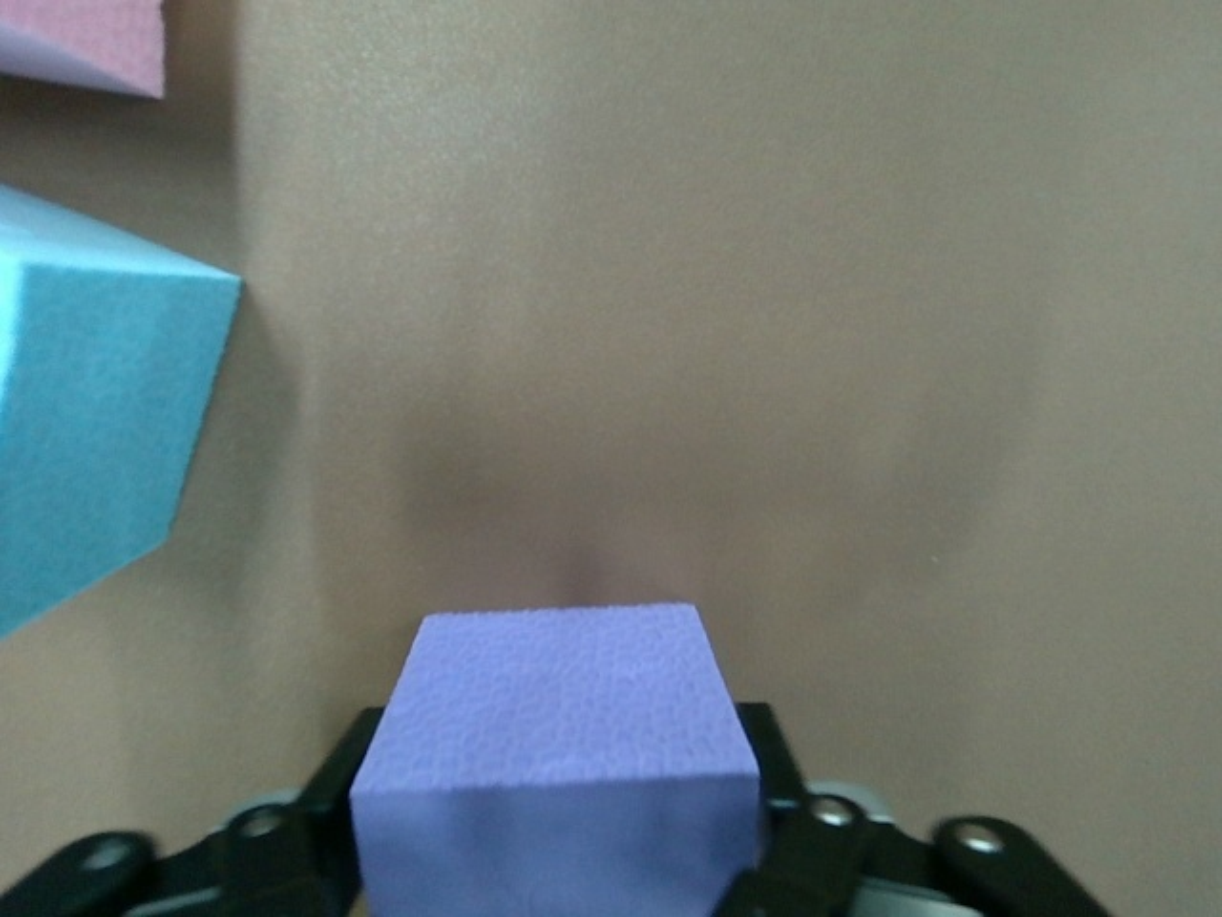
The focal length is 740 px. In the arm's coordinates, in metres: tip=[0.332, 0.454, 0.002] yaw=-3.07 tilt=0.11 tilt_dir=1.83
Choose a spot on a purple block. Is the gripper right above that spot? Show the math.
Purple block: pixel (558, 768)
Going straight down, the gripper lands at: (567, 710)
Offset right in the picture ≈ 0.001 m
Offset up in the picture ≈ 0.027 m, after correcting for the viewing angle (in raw pixels, the point is below the landing spot)
Picture right, in the arm's axes = (cos(yaw), sin(yaw)) = (cos(-3.07), sin(-3.07)) = (-0.997, -0.072)
Picture up, in the arm's axes = (-sin(yaw), cos(yaw)) = (0.072, -0.997)
Move = offset right × picture right + offset up × picture up = 0.001 × (-0.997, -0.072) + 0.027 × (0.072, -0.997) = (0.001, -0.027) m
New position = tip + move = (0.332, 0.454) + (0.001, -0.027) = (0.333, 0.427) m
Distance to move = √(0.001² + (-0.027)²) = 0.027 m
Lined up (within 0.02 m)? 0.027 ≥ 0.02, so no
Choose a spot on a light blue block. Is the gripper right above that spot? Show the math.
Light blue block: pixel (117, 323)
Going straight down, the gripper lands at: (567, 710)
Offset right in the picture ≈ -0.066 m
Offset up in the picture ≈ 0.091 m
Picture right, in the arm's axes = (cos(yaw), sin(yaw)) = (cos(-3.07), sin(-3.07)) = (-0.997, -0.072)
Picture up, in the arm's axes = (-sin(yaw), cos(yaw)) = (0.072, -0.997)
Move = offset right × picture right + offset up × picture up = -0.066 × (-0.997, -0.072) + 0.091 × (0.072, -0.997) = (0.072, -0.086) m
New position = tip + move = (0.332, 0.454) + (0.072, -0.086) = (0.404, 0.368) m
Distance to move = √(0.072² + (-0.086)²) = 0.112 m
Lined up (within 0.02 m)? 0.112 ≥ 0.02, so no
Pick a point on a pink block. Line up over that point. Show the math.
Pink block: pixel (83, 42)
Going straight down, the gripper lands at: (567, 710)
Offset right in the picture ≈ -0.074 m
Offset up in the picture ≈ 0.135 m
Picture right, in the arm's axes = (cos(yaw), sin(yaw)) = (cos(-3.07), sin(-3.07)) = (-0.997, -0.072)
Picture up, in the arm's axes = (-sin(yaw), cos(yaw)) = (0.072, -0.997)
Move = offset right × picture right + offset up × picture up = -0.074 × (-0.997, -0.072) + 0.135 × (0.072, -0.997) = (0.083, -0.129) m
New position = tip + move = (0.332, 0.454) + (0.083, -0.129) = (0.415, 0.325) m
Distance to move = √(0.083² + (-0.129)²) = 0.153 m
Already lined up (within 0.02 m)? 0.153 ≥ 0.02, so no
